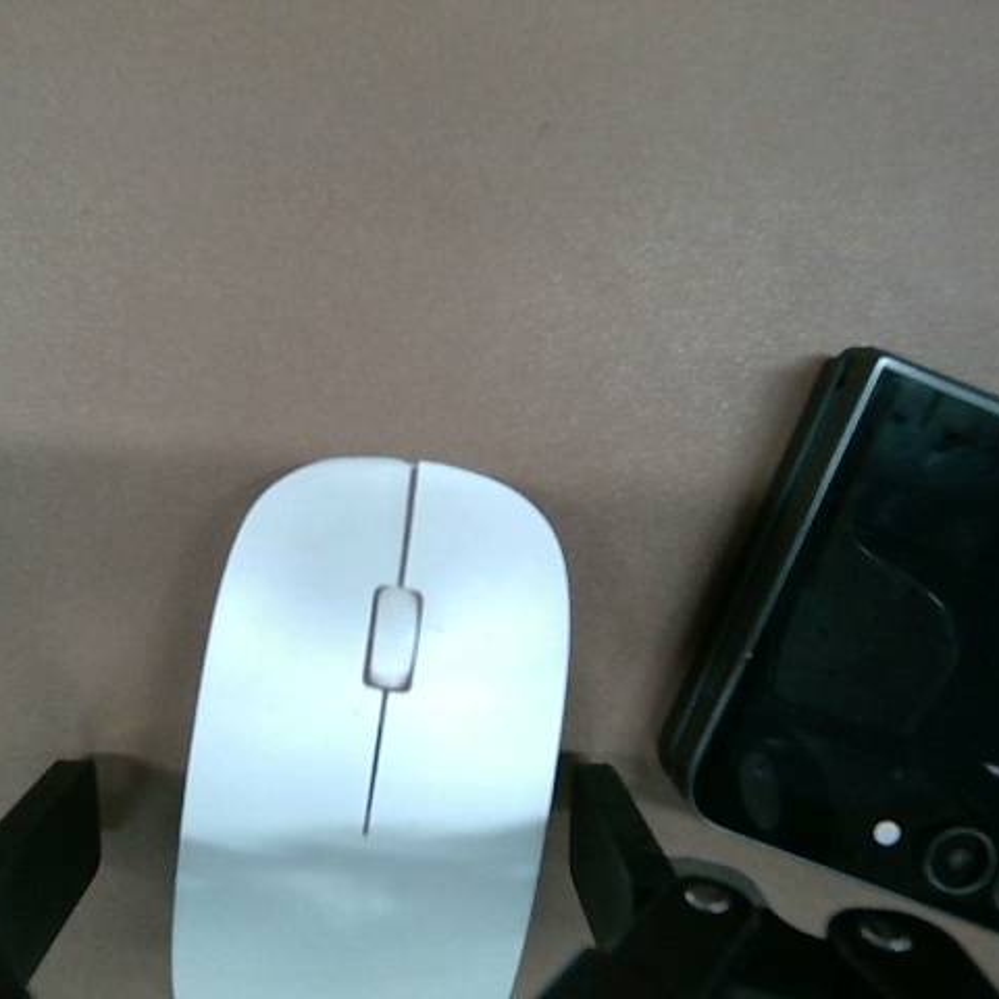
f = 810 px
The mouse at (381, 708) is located 55 millimeters from the end effector's fingertips.
